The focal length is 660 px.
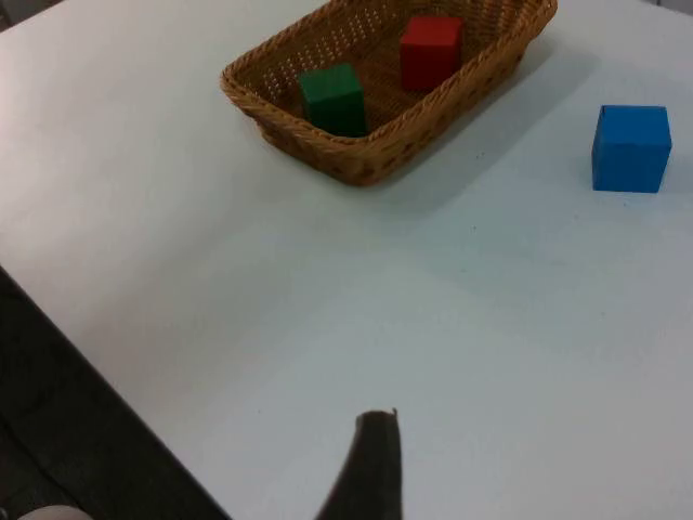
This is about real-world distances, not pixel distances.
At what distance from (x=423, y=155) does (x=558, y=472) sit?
310 mm

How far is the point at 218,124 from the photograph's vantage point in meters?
0.666

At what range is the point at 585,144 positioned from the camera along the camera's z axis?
0.584m

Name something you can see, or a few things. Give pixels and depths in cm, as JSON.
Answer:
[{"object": "red cube", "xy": [430, 50], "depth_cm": 60.4}, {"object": "green cube", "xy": [331, 100], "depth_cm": 56.4}, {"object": "brown woven basket", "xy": [325, 152], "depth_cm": 52.2}, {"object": "blue cube", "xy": [630, 150], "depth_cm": 51.0}]

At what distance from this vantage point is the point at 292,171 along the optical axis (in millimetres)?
607

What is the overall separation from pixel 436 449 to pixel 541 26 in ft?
1.335

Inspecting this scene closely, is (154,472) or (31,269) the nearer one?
(31,269)

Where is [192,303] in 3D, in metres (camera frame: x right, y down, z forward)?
(-0.120, 0.020, 0.518)

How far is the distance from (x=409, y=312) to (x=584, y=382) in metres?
0.128

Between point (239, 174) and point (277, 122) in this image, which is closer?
point (277, 122)

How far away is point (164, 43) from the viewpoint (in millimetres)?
777

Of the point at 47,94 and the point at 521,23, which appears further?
the point at 47,94

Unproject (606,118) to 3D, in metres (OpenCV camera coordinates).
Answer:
(0.207, -0.127, 0.527)

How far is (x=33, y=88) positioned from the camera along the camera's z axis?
747 millimetres

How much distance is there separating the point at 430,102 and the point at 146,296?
278mm

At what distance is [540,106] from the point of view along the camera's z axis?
0.625m

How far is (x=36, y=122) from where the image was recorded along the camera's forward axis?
0.702m

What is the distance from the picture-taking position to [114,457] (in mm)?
1232
